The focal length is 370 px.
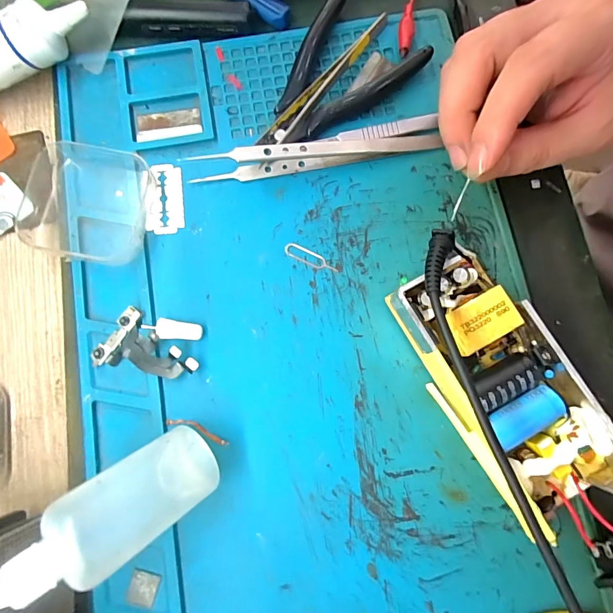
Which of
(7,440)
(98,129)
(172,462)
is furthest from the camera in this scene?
(98,129)

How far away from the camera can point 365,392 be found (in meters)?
0.202

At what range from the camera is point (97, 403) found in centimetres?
19.5

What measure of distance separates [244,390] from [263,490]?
0.168 ft

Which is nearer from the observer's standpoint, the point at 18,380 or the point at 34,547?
the point at 34,547

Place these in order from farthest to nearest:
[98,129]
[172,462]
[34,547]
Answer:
[98,129] > [172,462] > [34,547]

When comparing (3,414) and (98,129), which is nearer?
(3,414)

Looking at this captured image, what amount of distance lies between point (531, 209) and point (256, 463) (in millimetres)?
216

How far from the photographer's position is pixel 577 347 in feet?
0.680

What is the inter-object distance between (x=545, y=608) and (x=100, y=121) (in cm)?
35.7

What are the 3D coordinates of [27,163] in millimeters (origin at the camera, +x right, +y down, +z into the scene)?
(-168, -86, 225)

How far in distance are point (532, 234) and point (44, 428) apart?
29.5cm

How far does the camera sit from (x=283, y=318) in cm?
20.9

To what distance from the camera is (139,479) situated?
156mm

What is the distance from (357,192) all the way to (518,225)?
0.098 m

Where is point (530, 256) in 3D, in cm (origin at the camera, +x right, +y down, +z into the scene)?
(13.1, -2.9, 21.9)

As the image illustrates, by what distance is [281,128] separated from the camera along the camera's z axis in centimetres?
22.1

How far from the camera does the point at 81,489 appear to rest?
0.150 meters

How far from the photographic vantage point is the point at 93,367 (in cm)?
19.8

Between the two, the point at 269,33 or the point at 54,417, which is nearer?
the point at 54,417

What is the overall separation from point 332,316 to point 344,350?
2.0 centimetres

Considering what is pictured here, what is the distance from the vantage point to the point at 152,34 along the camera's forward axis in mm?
233

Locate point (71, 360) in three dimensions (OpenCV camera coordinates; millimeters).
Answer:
(-128, 30, 204)
